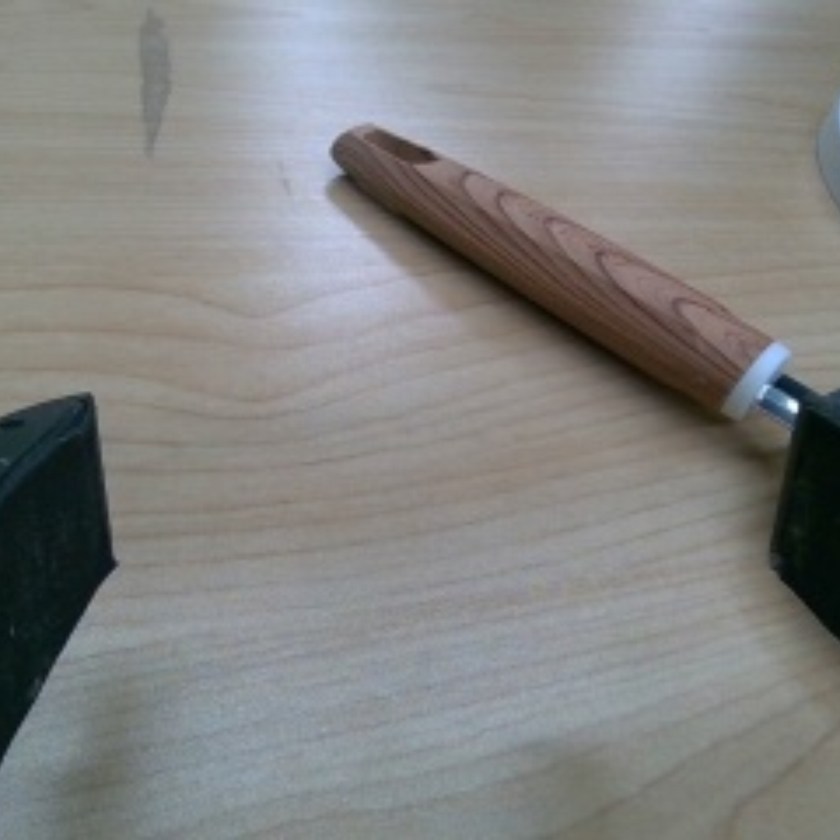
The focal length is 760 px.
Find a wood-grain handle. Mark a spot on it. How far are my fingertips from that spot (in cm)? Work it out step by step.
Where the fingertips would meet: at (429, 470), depth: about 11.4 cm
Wood-grain handle: at (603, 288), depth: about 16.4 cm
Forward = object depth - fingertip depth = 16.4 - 11.4 = 5.0 cm
Right of the fingertips: about 4.2 cm
Down from the fingertips: about -3.6 cm
Distance = sqrt(forward^2 + right^2 + down^2) = sqrt(5.0^2 + 4.2^2 + (-3.6)^2) = 7.5 cm
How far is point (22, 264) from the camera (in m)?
0.169
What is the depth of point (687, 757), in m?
0.116
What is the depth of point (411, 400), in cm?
15.8
